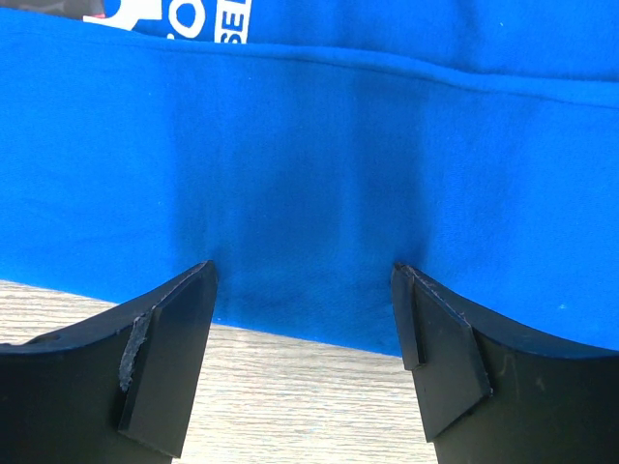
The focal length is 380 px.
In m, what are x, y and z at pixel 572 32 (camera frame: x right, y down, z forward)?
(0.089, -0.068, 0.128)

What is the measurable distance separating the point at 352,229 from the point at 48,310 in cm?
14.4

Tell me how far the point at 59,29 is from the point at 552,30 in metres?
0.176

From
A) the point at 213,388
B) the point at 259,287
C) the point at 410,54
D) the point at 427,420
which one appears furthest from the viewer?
the point at 213,388

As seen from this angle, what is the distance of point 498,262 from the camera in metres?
0.148

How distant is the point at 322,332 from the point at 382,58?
10.9 centimetres

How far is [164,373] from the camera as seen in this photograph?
10.0 cm

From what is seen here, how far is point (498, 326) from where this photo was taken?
3.38 inches

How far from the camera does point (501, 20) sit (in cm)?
12.8

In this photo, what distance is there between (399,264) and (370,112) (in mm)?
59

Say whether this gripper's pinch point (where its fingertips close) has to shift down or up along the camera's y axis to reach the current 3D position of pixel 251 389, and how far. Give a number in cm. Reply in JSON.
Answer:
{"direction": "down", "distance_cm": 5.5}

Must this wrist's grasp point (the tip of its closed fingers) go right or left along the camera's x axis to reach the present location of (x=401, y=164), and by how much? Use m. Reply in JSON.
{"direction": "right", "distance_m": 0.037}

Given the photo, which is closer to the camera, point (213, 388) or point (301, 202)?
point (301, 202)

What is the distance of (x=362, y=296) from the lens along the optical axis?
15.4 centimetres

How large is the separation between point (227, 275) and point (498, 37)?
0.133 metres

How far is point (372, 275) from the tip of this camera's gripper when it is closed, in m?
0.028

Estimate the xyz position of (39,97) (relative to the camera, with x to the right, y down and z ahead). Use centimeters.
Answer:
(-10.6, -5.2, 14.5)

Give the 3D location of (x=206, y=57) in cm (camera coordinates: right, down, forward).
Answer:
(-3.8, -6.4, 13.8)

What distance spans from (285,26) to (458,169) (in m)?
0.082

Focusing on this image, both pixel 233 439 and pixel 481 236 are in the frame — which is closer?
pixel 481 236

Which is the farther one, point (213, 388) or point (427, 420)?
point (213, 388)

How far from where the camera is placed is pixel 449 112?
0.138 metres

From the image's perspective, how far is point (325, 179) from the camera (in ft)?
0.476

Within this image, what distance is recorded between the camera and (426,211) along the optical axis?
0.478 ft

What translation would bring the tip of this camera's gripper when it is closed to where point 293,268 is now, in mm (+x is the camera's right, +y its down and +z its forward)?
(-4, -3, 2)

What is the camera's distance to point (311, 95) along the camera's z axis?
0.140m

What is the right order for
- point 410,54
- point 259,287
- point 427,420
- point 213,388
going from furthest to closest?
point 213,388, point 259,287, point 410,54, point 427,420
